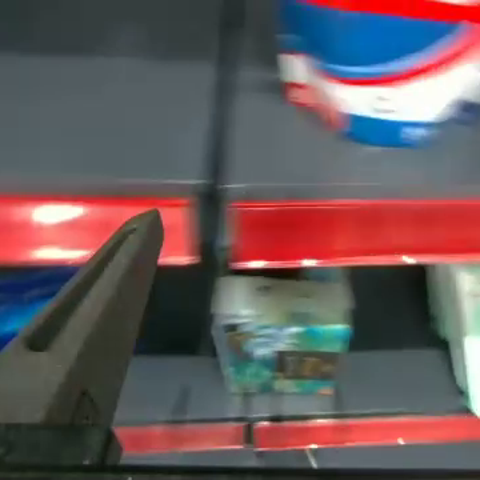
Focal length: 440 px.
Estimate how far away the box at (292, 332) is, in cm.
42.7
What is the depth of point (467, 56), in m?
0.233
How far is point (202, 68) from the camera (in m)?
0.311
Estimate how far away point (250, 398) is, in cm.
56.2
